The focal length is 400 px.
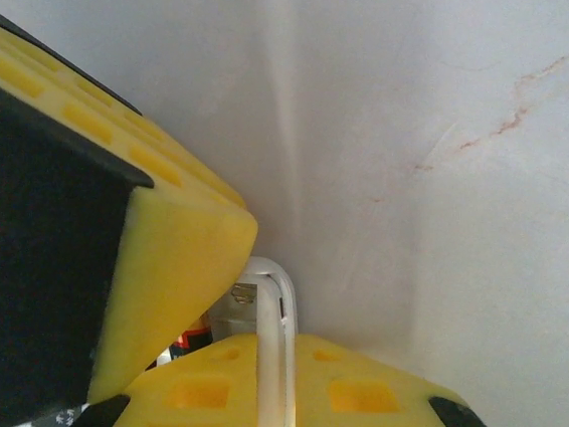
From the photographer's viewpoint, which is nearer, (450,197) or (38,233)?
(38,233)

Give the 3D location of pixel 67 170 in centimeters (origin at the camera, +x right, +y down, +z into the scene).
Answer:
(-2.4, -0.5, 4.3)

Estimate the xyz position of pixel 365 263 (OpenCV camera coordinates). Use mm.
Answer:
(19, 12, 91)

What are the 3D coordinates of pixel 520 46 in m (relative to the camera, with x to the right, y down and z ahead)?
(0.048, -0.034, 0.081)

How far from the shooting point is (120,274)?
5.1 cm

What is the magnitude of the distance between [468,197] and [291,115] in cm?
4.6

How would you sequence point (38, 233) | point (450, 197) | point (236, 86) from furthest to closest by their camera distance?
point (236, 86) > point (450, 197) > point (38, 233)

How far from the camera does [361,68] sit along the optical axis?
93 millimetres

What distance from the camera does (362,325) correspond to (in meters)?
0.09

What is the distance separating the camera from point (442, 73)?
8.6 cm

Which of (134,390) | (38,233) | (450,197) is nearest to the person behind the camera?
(38,233)

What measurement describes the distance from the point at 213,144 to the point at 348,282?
51 millimetres

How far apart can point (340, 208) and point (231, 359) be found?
4.1cm

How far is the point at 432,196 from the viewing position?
0.09 m

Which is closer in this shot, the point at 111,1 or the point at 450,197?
the point at 450,197

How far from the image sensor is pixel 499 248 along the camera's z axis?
81mm

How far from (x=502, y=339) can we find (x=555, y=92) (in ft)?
0.16

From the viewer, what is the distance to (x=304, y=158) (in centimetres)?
9.8

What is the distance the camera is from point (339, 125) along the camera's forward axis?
95 mm

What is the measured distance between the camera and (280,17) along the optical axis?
10.1 cm

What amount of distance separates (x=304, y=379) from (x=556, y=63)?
78mm

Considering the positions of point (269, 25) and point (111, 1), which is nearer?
point (269, 25)

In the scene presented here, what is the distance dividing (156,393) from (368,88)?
0.251 ft
